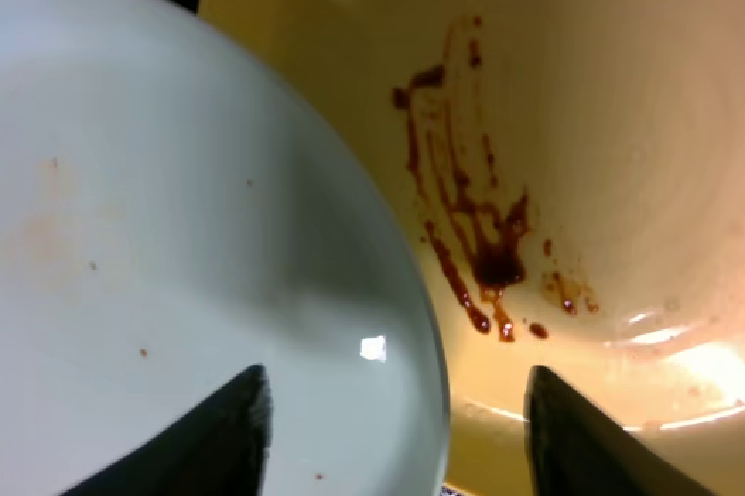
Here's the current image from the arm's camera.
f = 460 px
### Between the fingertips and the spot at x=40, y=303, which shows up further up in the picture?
the spot at x=40, y=303

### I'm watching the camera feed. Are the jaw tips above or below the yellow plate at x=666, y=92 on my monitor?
below

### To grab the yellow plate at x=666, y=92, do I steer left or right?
right

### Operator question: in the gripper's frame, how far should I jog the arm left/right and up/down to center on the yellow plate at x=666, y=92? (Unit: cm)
right by 6.0 centimetres, then up by 5.9 centimetres

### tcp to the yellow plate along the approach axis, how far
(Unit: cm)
3.3 centimetres

